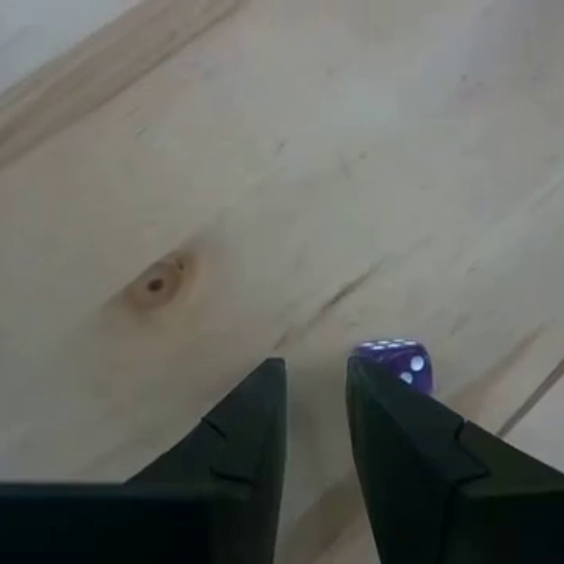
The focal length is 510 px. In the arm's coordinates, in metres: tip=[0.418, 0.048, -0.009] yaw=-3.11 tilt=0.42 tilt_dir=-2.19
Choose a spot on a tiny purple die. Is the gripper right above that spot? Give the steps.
Tiny purple die: pixel (400, 354)
Spot straight below the gripper: (311, 370)
Offset right in the picture ≈ 0.020 m
Offset up in the picture ≈ 0.003 m
Picture right, in the arm's axes = (cos(yaw), sin(yaw)) = (cos(-3.11), sin(-3.11)) = (-1.000, -0.032)
Picture up, in the arm's axes = (-sin(yaw), cos(yaw)) = (0.032, -1.000)
Move = offset right · picture right + offset up · picture up = 0.020 · (-1.000, -0.032) + 0.003 · (0.032, -1.000) = (-0.020, -0.004) m
Goal = tip + move = (0.418, 0.048) + (-0.020, -0.004) = (0.398, 0.044) m
Length of the move = √((-0.020)² + (-0.004)²) = 0.02040 m
Lined up (within 0.02 m)? 0.02040 ≥ 0.02, so no
